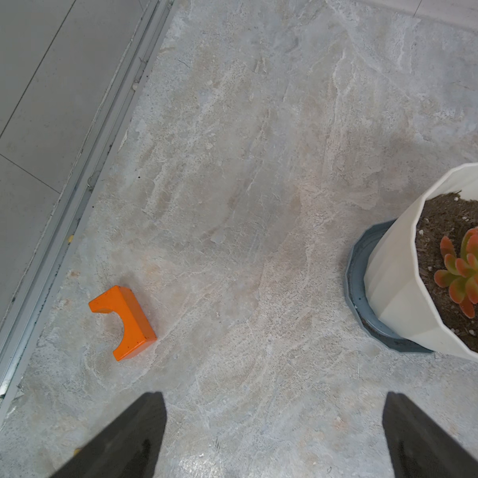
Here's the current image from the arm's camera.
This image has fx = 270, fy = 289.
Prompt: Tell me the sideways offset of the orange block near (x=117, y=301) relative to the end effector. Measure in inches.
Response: 5.9 inches to the left

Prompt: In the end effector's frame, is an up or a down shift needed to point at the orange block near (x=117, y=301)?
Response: down

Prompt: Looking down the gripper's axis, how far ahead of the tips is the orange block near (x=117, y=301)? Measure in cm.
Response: 14.5 centimetres

